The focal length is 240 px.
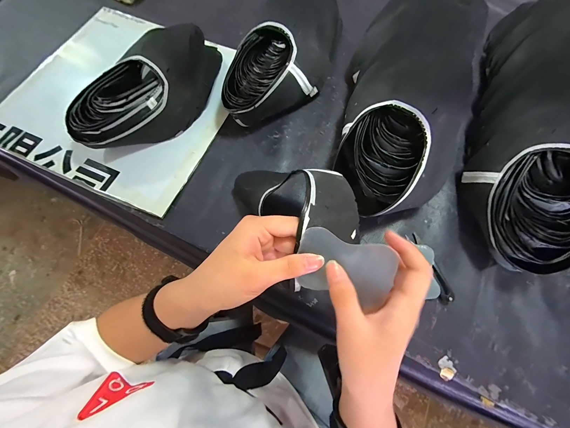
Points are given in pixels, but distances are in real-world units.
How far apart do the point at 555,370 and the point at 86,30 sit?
3.333 ft

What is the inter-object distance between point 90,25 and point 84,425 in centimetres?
72.8

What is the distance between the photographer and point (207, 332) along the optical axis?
0.448 meters

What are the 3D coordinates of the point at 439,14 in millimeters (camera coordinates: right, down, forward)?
(212, -275, 330)

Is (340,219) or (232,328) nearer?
(340,219)

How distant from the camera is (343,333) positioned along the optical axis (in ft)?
0.608

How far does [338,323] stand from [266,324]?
939 millimetres

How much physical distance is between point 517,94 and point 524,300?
0.966ft

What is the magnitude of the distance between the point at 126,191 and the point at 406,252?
41.8cm

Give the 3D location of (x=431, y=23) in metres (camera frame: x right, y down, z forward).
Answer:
(0.202, -0.262, 0.330)

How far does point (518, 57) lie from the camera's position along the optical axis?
37.7 centimetres

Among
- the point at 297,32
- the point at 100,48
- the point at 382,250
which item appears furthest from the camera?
the point at 100,48

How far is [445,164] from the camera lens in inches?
12.95

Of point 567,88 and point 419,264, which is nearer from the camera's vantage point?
point 419,264

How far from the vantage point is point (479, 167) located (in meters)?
0.350

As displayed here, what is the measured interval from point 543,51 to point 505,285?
0.347 meters

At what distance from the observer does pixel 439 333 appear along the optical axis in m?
0.330

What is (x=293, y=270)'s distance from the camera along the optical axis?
19.3cm

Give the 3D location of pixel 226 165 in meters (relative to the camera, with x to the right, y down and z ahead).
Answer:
(-0.102, -0.085, 0.419)

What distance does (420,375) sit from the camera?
388mm

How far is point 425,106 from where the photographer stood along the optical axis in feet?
1.012

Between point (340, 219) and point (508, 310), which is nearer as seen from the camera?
point (340, 219)

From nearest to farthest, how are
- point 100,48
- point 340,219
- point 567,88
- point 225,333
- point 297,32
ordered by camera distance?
point 340,219 → point 567,88 → point 297,32 → point 225,333 → point 100,48
